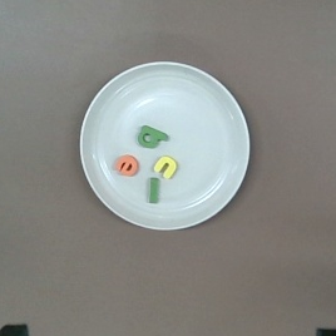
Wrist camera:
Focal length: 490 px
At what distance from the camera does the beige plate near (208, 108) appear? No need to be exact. The depth is 0.58m.
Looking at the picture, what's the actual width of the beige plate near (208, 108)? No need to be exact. Just about 0.20m.
